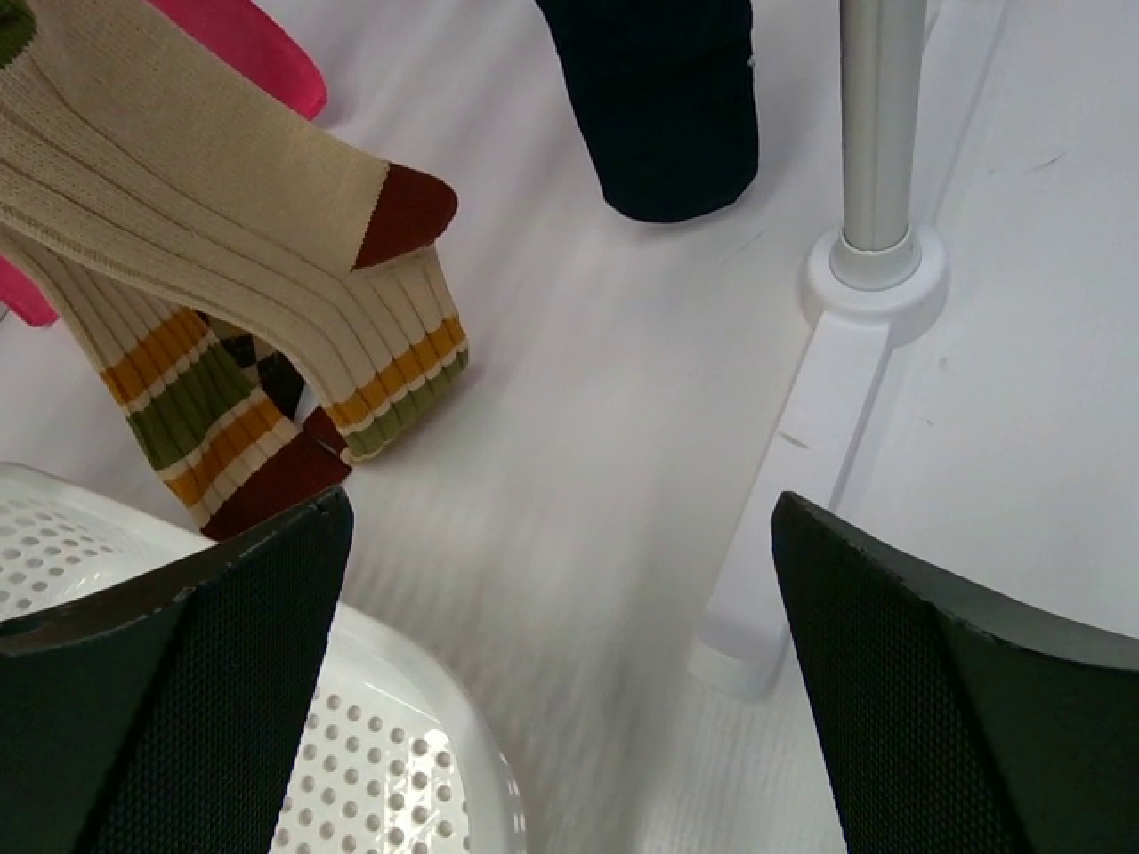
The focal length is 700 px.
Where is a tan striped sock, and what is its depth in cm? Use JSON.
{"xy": [152, 164], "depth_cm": 18.3}
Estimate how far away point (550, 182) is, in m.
0.41
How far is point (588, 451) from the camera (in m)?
0.32
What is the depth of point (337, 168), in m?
0.23
